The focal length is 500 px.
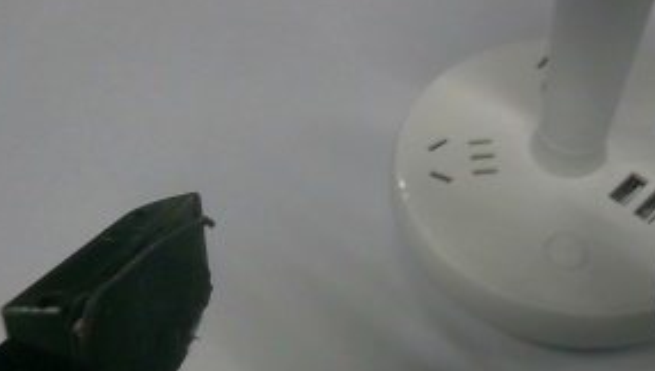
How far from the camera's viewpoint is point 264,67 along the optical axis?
10.22 inches

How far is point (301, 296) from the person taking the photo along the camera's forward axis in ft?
0.591

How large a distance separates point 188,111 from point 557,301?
0.623 ft

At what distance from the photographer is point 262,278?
188 millimetres

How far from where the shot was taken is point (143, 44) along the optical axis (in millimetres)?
291

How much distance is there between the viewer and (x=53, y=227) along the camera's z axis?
0.735 feet

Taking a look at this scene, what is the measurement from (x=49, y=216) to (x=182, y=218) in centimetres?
17.6

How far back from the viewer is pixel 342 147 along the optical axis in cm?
21.7

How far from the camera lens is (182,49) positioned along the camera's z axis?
0.281 metres

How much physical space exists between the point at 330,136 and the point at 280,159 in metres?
0.024

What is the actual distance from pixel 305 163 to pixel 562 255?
11.4 cm

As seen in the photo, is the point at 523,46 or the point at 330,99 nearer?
the point at 523,46

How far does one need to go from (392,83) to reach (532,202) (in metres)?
0.106

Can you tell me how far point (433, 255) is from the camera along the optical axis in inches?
5.88

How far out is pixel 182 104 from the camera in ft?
0.837

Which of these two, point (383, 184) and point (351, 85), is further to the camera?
point (351, 85)

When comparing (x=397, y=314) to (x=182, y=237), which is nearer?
(x=182, y=237)

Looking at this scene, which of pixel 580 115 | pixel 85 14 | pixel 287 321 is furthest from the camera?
pixel 85 14

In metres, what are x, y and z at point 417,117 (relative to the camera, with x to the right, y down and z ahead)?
(0.033, -0.025, 0.179)

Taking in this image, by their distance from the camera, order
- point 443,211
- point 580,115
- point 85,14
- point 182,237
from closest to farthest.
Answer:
1. point 182,237
2. point 580,115
3. point 443,211
4. point 85,14

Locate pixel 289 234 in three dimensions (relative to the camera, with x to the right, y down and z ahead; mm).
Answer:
(-14, 19, 197)

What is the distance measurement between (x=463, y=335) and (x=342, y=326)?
41mm

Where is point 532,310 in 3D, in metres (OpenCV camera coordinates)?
(0.057, 0.035, 0.134)
